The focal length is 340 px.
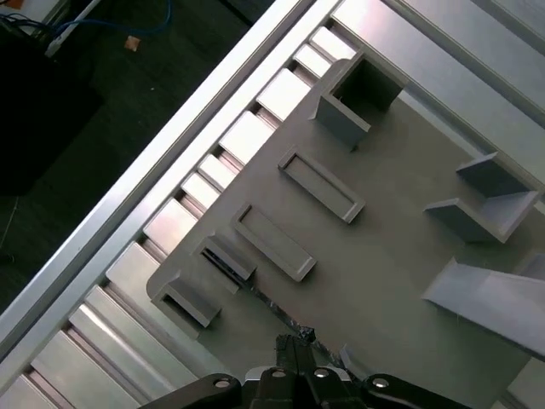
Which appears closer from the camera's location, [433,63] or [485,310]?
[485,310]

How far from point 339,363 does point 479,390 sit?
0.093 meters

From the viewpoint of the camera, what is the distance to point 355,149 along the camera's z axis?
0.221 m

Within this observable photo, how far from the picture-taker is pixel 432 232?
0.216m

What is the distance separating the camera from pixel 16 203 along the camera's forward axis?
110.1 cm

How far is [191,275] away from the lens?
0.726 ft

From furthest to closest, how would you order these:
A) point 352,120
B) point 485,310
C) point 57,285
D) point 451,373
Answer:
point 57,285, point 451,373, point 352,120, point 485,310

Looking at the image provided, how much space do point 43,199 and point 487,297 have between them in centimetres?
126.7

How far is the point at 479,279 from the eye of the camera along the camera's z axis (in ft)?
0.576

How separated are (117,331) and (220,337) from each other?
2.88 inches

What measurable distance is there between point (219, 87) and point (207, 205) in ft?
0.272

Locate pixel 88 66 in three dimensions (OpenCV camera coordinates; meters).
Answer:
(-0.613, -0.481, 1.123)

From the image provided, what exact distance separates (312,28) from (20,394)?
322 millimetres

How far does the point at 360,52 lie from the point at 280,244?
0.120m

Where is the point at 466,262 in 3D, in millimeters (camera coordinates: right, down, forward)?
(125, 34, 214)

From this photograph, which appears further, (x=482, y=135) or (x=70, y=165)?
(x=70, y=165)

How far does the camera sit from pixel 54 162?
3.618ft

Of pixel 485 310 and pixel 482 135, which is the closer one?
pixel 485 310

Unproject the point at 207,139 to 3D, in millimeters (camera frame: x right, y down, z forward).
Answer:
(-44, -48, 234)

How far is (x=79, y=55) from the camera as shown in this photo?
1126 mm

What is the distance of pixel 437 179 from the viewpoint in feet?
0.714

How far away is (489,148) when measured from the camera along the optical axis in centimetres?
22.5

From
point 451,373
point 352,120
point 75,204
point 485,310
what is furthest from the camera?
point 75,204
